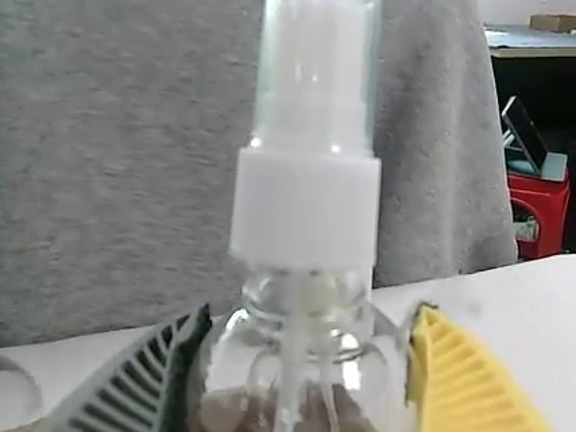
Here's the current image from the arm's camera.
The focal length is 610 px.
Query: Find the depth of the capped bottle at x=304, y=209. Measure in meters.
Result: 0.090
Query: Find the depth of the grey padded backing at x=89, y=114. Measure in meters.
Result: 0.303
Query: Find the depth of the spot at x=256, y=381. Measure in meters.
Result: 0.097
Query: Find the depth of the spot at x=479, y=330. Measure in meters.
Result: 0.332
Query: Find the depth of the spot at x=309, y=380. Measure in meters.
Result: 0.096
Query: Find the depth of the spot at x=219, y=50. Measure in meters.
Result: 0.311
